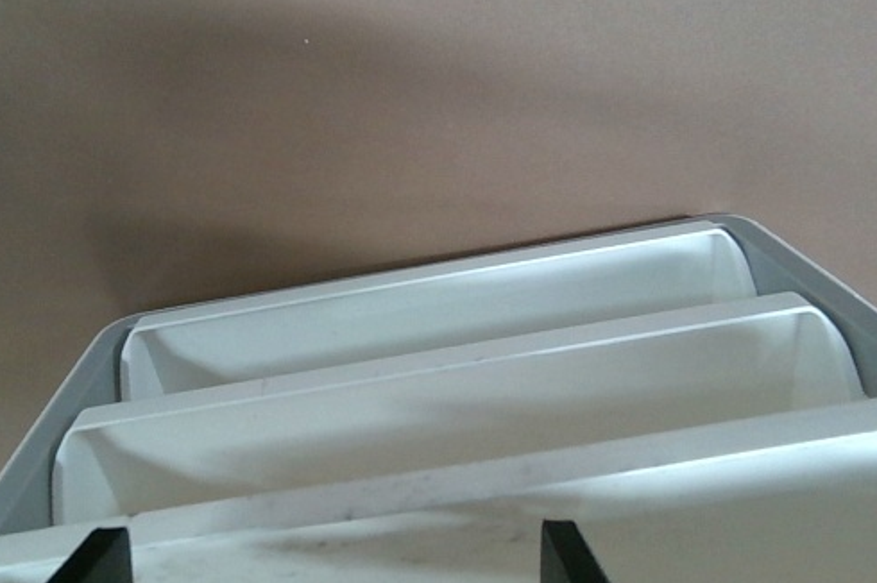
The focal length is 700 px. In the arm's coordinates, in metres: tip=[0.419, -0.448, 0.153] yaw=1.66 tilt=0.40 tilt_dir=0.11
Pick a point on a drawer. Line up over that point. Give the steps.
Drawer: at (430, 553)
Where the gripper would land: (340, 531)
Gap right in the picture ≈ 0.021 m
Gap up in the picture ≈ -0.007 m
Picture right, in the arm's axes = (cos(yaw), sin(yaw)) = (cos(1.66), sin(1.66)) = (-0.089, 0.996)
Picture up, in the arm's axes = (-sin(yaw), cos(yaw)) = (-0.996, -0.089)
Move = gap right * picture right + gap up * picture up = 0.021 * (-0.089, 0.996) + (-0.007) * (-0.996, -0.089) = (0.005, 0.022) m
Goal = tip + move = (0.419, -0.448) + (0.005, 0.022) = (0.424, -0.426) m
Length of the move = sqrt(0.005^2 + 0.022^2) = 0.023 m
Lined up before moving (within 0.02 m)? 0.023 >= 0.02, so no
